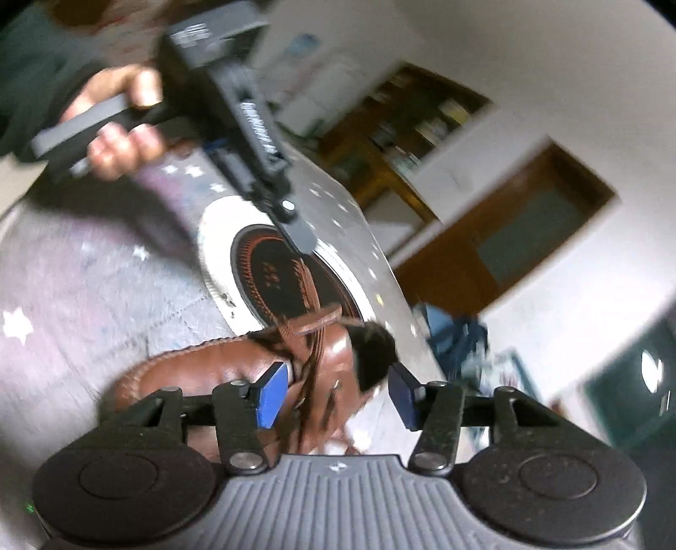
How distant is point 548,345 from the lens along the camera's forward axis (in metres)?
1.701

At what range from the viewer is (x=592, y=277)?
5.208 ft

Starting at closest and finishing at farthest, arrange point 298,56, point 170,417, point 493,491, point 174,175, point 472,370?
point 493,491 → point 170,417 → point 174,175 → point 472,370 → point 298,56

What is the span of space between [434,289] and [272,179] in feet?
8.829

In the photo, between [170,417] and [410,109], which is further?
[410,109]

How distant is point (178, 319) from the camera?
0.231 m

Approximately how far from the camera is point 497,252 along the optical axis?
2.420 m

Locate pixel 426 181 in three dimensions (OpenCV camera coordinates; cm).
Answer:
(86.9, -109.1, 285.9)

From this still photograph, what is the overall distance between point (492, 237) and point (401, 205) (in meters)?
0.941

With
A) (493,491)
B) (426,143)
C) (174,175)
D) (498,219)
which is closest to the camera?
(493,491)

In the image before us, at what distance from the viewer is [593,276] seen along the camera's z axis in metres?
1.582

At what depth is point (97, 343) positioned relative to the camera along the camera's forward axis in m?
0.161

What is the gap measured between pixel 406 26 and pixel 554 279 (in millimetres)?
4189

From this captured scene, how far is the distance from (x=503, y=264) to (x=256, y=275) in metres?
2.474

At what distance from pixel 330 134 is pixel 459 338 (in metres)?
4.070

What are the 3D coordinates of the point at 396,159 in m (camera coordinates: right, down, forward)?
(0.557, -1.258, 2.742)

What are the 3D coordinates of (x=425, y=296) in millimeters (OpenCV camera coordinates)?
(779, 32, 2730)

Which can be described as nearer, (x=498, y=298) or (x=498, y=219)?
(x=498, y=298)

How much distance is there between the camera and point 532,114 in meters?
2.197

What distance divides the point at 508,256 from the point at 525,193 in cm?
61.0

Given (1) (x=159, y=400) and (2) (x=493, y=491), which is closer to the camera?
(2) (x=493, y=491)

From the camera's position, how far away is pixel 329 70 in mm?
3526

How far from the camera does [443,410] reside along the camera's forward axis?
0.077 meters
